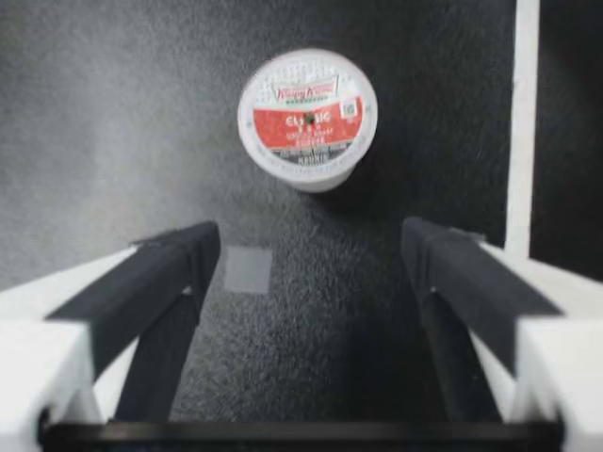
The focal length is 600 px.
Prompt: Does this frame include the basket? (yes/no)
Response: no

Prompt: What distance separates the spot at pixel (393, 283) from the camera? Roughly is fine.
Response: Roughly 9 inches.

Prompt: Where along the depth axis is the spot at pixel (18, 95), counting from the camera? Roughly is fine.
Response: Roughly 11 inches.

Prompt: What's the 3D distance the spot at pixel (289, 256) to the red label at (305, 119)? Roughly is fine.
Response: That's roughly 2 inches.

